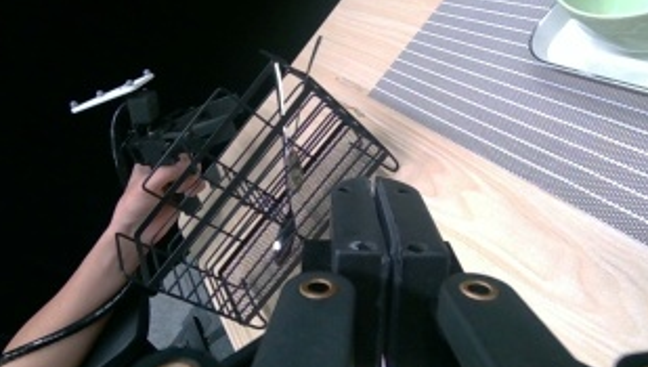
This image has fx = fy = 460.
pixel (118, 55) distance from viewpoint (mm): 1089
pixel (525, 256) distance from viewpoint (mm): 303
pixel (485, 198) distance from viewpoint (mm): 344
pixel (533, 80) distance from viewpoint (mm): 362
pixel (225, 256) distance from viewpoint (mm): 525
